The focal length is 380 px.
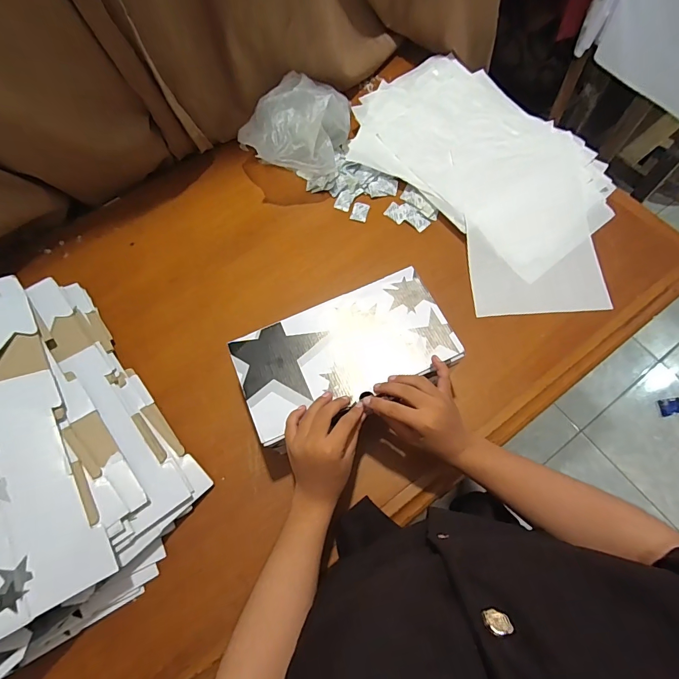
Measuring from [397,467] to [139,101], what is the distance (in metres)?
0.69

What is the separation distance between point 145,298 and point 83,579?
0.41m

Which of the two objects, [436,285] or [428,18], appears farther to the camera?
[428,18]

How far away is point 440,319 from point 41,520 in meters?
0.53

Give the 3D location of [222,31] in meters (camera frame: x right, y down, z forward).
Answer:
(-0.178, -0.467, 0.581)

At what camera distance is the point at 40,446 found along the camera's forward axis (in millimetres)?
464

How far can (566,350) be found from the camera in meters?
0.58

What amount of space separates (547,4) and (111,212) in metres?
1.50

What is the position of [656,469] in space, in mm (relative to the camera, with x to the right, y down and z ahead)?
(985, 404, 1188)

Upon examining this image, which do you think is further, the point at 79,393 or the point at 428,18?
the point at 428,18

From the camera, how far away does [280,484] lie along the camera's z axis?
541 mm

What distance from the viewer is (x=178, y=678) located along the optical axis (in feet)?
1.51

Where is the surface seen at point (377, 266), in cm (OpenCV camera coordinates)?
(6.7, -12.9, 67.9)

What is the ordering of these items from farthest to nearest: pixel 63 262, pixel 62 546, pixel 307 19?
pixel 63 262 > pixel 307 19 > pixel 62 546

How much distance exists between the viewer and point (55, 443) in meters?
0.47

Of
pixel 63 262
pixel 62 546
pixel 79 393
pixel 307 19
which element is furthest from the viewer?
pixel 63 262

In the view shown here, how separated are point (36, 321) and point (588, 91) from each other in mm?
1661

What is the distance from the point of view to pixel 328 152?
669 millimetres

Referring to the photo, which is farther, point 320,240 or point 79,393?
point 320,240

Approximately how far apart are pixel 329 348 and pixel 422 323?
4.99 inches

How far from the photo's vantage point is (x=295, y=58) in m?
0.66

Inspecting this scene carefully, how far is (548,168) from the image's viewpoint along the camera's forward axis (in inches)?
26.60

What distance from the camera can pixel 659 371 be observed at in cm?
129.2
